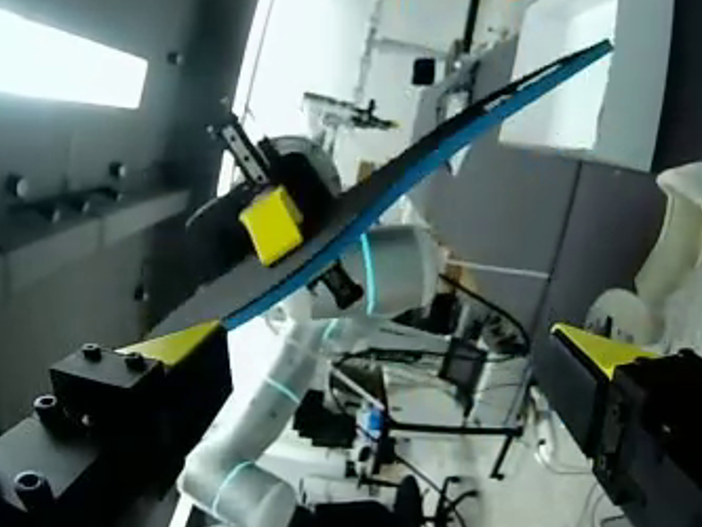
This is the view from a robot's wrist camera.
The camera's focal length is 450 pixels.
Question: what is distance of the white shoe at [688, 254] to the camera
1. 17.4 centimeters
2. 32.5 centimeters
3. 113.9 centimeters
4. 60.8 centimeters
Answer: 2.

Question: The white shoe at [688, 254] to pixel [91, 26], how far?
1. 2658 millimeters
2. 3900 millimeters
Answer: 2.

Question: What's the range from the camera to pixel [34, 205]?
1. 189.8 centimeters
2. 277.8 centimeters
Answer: 2.

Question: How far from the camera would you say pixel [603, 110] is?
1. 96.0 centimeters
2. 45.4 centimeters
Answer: 2.

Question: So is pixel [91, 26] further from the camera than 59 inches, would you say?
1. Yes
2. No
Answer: 1.

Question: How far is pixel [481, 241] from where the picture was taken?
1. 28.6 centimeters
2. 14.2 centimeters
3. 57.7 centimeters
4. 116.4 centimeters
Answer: 4.

